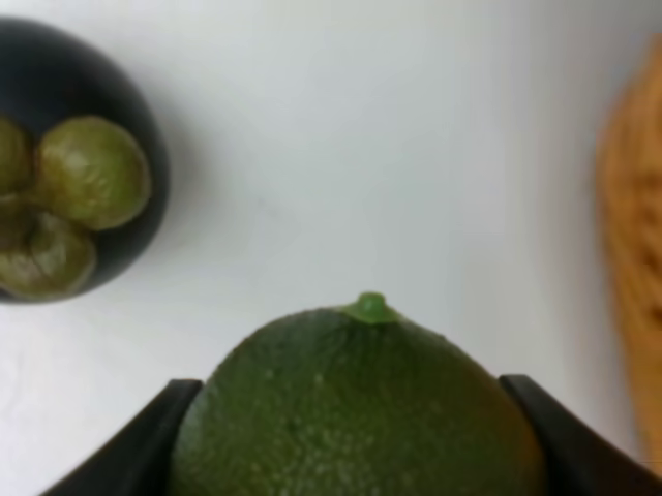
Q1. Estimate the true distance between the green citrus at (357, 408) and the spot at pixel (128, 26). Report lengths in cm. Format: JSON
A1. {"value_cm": 13.9}

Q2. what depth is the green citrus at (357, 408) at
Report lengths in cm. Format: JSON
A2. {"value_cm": 8.4}

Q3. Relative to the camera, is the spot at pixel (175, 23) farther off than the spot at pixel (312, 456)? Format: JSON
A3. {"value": true}

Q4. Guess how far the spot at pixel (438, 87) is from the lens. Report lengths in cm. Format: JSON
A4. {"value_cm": 19.6}

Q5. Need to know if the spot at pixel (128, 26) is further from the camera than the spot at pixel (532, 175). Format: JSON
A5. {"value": false}

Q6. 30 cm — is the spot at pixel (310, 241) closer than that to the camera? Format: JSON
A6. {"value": true}

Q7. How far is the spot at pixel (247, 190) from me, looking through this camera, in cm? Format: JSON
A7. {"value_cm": 19.4}

